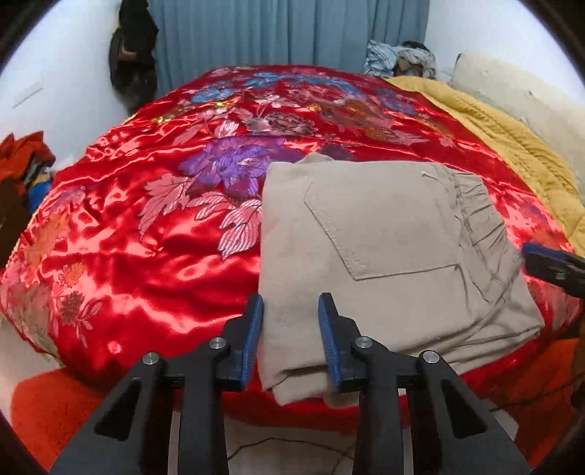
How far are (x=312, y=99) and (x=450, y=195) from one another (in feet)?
1.67

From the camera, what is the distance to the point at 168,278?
0.16 m

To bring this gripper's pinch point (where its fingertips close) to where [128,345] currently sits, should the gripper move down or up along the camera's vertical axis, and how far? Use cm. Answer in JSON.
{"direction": "down", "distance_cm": 4.0}

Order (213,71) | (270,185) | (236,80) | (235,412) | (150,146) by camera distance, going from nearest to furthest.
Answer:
1. (235,412)
2. (270,185)
3. (150,146)
4. (236,80)
5. (213,71)

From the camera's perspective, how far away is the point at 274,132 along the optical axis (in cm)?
35.3

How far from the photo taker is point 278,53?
1.53m

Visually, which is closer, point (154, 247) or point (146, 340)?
point (146, 340)

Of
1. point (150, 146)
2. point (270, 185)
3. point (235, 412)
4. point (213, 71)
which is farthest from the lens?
point (213, 71)

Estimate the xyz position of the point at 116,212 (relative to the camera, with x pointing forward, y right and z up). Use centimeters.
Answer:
(22.1, -22.0, 3.5)

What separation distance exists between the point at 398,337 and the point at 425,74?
8.017 feet

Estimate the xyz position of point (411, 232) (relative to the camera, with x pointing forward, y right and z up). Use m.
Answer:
(0.141, 0.085, 0.006)

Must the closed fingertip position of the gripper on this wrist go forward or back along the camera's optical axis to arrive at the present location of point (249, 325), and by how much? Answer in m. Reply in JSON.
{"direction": "back", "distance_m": 0.043}

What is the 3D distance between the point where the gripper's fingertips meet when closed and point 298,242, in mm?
35

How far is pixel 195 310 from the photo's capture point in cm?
14.7

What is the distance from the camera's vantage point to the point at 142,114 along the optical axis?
528 millimetres

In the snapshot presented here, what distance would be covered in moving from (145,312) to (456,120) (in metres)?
1.04

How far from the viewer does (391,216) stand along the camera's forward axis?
14.6 cm

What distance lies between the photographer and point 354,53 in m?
1.45

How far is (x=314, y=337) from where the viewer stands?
0.10 meters

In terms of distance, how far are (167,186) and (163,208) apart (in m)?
0.04

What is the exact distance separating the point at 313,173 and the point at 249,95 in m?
0.49

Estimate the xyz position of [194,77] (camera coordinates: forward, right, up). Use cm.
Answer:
(168.5, -96.6, 165.7)

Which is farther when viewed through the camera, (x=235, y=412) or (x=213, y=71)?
(x=213, y=71)

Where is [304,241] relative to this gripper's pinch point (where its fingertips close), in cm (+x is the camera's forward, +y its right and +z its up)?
(0.8, 0.9, 3.4)

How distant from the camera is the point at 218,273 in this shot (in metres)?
0.17

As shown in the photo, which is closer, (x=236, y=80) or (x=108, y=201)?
(x=108, y=201)

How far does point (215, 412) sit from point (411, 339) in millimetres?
104
